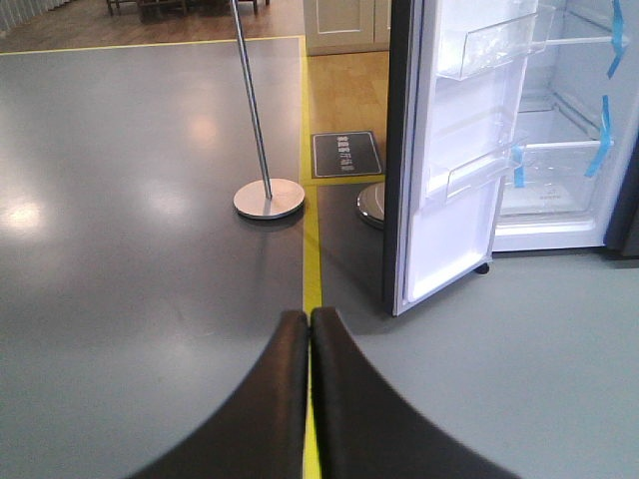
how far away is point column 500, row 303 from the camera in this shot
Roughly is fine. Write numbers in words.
One hundred thirty-five centimetres

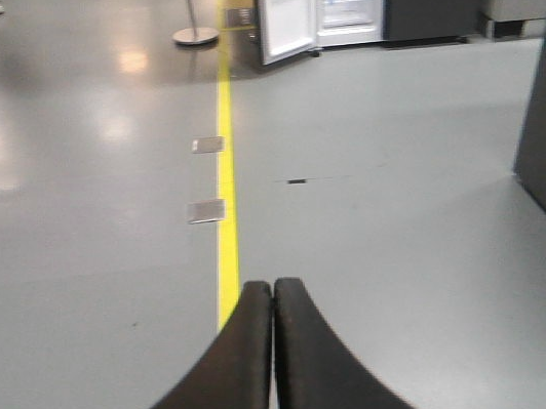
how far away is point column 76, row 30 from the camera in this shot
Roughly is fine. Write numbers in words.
Three hundred forty-four centimetres

